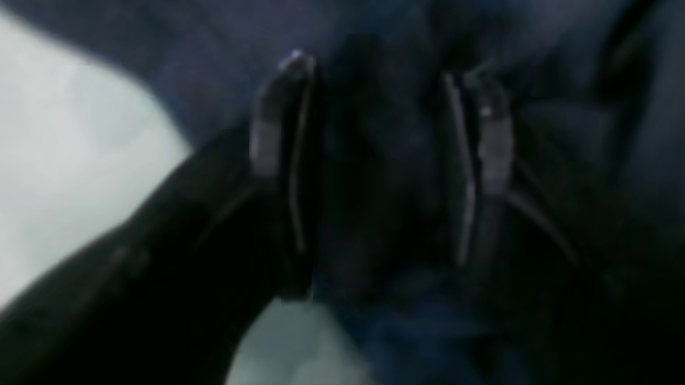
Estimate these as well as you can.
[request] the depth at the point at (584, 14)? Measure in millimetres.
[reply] 104
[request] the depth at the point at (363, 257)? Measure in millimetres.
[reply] 125
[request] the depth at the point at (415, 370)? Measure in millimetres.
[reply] 138
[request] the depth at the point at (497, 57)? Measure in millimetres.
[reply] 110
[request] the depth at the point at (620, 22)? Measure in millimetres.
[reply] 106
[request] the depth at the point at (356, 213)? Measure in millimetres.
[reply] 124
